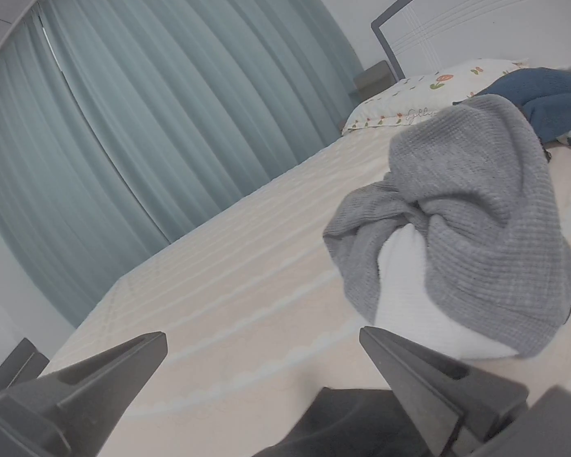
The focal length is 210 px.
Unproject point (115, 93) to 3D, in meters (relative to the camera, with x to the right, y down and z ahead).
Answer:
(-1.037, -0.865, 0.929)

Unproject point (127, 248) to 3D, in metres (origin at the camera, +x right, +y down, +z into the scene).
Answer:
(-1.122, 0.144, 1.262)

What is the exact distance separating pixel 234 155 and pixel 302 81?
0.626 m

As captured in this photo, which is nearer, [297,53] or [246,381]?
[246,381]

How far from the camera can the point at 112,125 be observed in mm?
995

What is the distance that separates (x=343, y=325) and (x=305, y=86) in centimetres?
138.5

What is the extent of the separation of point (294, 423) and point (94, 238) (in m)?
1.791

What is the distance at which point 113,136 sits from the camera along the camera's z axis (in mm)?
1021

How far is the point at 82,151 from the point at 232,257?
1.496 metres

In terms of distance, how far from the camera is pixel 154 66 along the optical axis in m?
0.931

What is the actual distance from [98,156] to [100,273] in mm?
935

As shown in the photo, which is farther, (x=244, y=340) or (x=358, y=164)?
(x=358, y=164)

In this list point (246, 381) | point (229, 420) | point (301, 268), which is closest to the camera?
point (229, 420)

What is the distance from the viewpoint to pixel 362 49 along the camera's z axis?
3.537 ft

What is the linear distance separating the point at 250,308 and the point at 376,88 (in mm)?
1364

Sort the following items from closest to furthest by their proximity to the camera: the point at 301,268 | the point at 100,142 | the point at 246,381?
the point at 246,381
the point at 301,268
the point at 100,142

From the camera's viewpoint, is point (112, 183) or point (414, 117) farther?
point (112, 183)

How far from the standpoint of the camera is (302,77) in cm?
114.9

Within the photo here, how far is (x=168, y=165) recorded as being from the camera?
1.150 m

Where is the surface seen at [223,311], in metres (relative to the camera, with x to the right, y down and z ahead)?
(-0.085, 0.118, 0.278)

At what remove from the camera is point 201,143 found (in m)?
1.151

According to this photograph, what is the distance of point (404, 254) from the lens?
0.146 m

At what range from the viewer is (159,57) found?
36.19 inches
